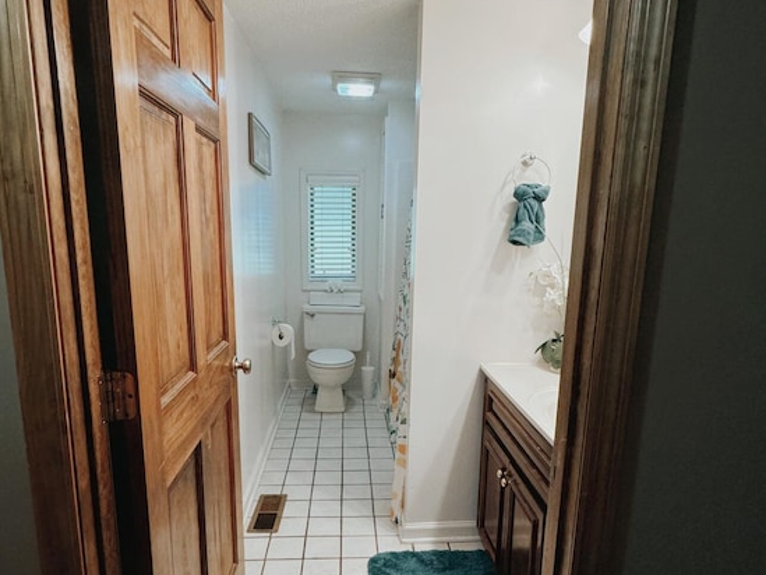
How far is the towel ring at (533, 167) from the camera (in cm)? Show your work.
Endpoints: (509, 174), (552, 174)
Actual span ~ 18.7 cm
Span in the image = 552 - 509 = 43 px
Focal length ~ 480 px
Depth = focal length * actual span / span in the image = 480 * 18.7 / 43 = 208.7 cm
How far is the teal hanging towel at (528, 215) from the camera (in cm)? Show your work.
Endpoints: (532, 182), (525, 247)
Actual span ~ 28.4 cm
Span in the image = sqrt((532 - 525)**2 + (247 - 182)**2) = 65 px
Depth = focal length * actual span / span in the image = 480 * 28.4 / 65 = 209.7 cm
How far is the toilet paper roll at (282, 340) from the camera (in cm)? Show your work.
Endpoints: (290, 324), (290, 358)
Actual span ~ 23.8 cm
Span in the image = 358 - 324 = 34 px
Depth = focal length * actual span / span in the image = 480 * 23.8 / 34 = 336.0 cm
